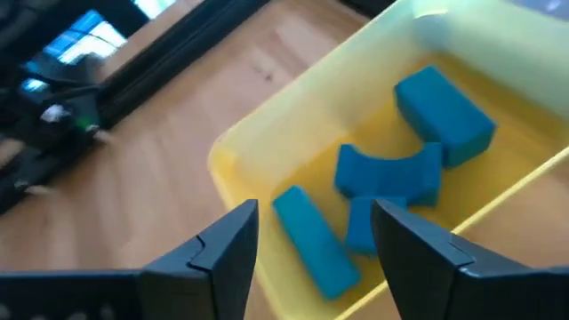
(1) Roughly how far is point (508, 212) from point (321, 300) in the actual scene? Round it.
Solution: approx 12 cm
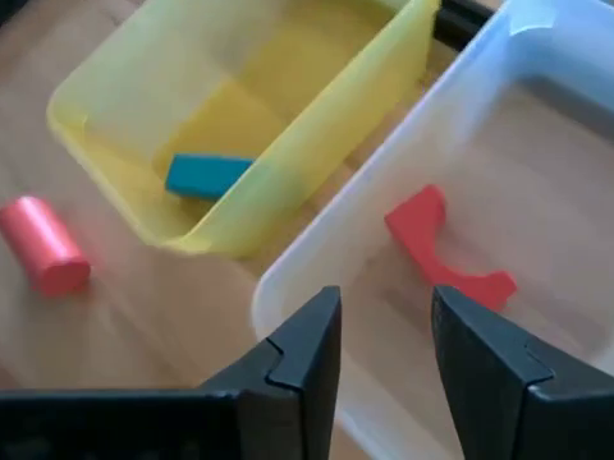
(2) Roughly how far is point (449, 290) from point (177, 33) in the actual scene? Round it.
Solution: approx 24 cm
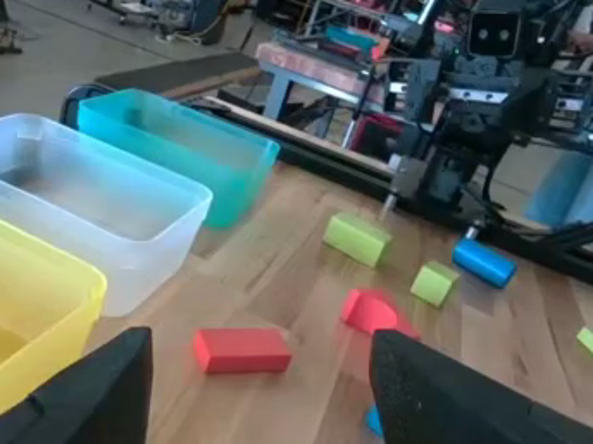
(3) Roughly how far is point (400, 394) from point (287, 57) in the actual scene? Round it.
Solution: approx 164 cm
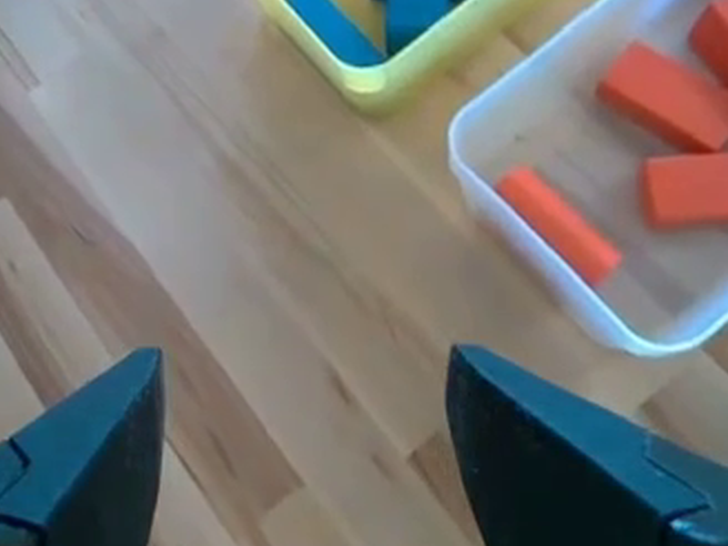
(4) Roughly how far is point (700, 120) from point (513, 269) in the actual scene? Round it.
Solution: approx 11 cm
